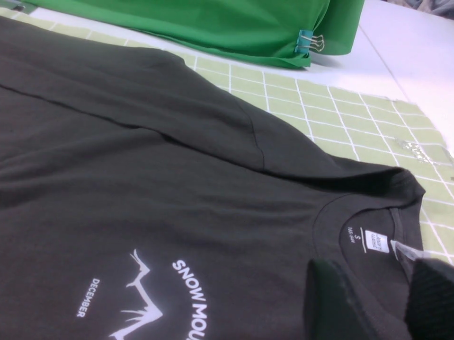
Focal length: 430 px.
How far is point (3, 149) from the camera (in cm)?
34.5
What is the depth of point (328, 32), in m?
0.679
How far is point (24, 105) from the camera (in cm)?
40.1
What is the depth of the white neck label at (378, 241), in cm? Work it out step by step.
Physical span ≈ 2.0 cm
Opposite edges: (365, 239), (388, 244)
Apparent span = √((388 - 365)² + (244 - 239)²) = 24 px
Depth = focal length × physical span / apparent span = 430 × 2.0 / 24 = 35.8 cm
